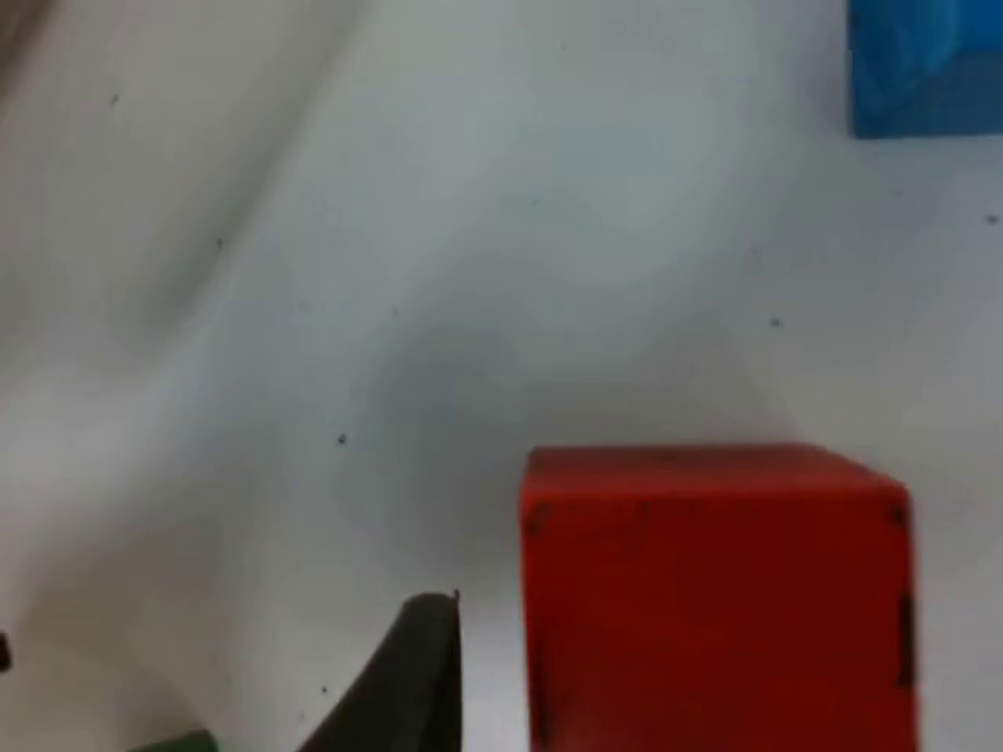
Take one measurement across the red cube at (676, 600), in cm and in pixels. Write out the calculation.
Real size ≈ 4.9 cm
Endpoints: (525, 603), (912, 597)
Apparent size = √((912 − 525)² + (603 − 597)²) = 387 px
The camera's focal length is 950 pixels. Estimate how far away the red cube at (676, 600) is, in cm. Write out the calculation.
Depth = focal length × real size / apparent size = 950 × 4.9 / 387 = 12.0 cm
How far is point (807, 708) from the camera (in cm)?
12.4
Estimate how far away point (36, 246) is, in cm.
17.9
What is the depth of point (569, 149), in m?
0.172
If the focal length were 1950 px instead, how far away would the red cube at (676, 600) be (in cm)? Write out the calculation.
Depth = focal length × real size / apparent size = 1950 × 4.9 / 387 = 24.7 cm
